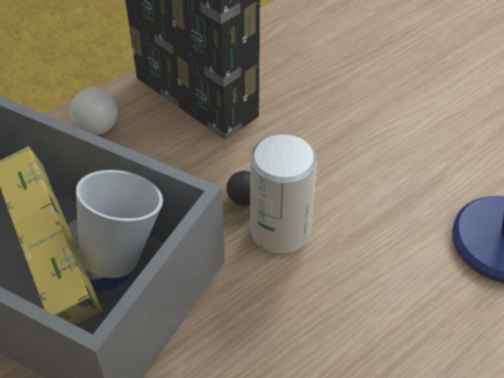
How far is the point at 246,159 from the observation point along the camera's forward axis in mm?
909

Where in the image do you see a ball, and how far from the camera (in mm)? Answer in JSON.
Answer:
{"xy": [239, 187], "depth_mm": 833}

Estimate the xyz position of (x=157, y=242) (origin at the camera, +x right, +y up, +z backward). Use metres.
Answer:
(-0.102, -0.058, -0.823)

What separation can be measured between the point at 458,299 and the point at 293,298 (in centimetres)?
17.0

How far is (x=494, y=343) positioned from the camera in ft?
2.440

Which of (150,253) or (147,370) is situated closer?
(147,370)

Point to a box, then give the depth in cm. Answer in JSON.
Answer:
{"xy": [46, 239], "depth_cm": 71.4}

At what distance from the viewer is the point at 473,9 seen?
110.9cm

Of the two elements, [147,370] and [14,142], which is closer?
[147,370]

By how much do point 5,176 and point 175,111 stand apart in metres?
0.271

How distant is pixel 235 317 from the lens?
0.764 m

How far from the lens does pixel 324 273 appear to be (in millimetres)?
799

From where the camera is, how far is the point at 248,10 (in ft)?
2.699

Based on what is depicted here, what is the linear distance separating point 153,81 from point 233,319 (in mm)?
362

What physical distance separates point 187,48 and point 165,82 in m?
0.092

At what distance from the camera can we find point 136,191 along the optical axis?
748 mm

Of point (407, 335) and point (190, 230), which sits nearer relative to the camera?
point (190, 230)

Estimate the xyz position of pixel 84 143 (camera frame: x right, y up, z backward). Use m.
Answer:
(-0.169, 0.046, -0.766)

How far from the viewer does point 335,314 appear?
766 millimetres
